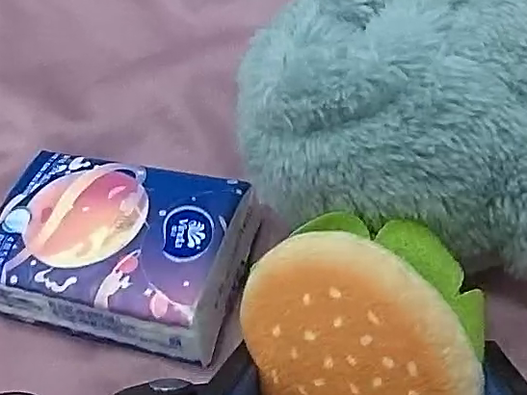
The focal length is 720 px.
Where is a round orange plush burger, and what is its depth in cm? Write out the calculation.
Position in the image: (366, 375)
Endpoints: (251, 359), (483, 359)
Size in the image = 483 - 251 = 232 px
True size ≈ 3.9 cm
Depth = focal length × true size / size in the image = 720 × 3.9 / 232 = 12.1 cm
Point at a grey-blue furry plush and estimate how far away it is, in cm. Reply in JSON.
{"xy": [429, 134], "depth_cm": 13.4}
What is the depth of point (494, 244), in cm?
14.3
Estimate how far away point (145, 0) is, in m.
0.254
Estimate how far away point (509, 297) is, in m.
0.171
